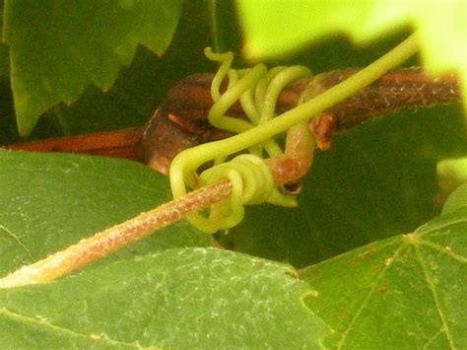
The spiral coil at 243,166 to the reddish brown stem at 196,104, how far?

From the spiral coil at 243,166 to the reddish brown stem at 196,104 it is 3 centimetres.

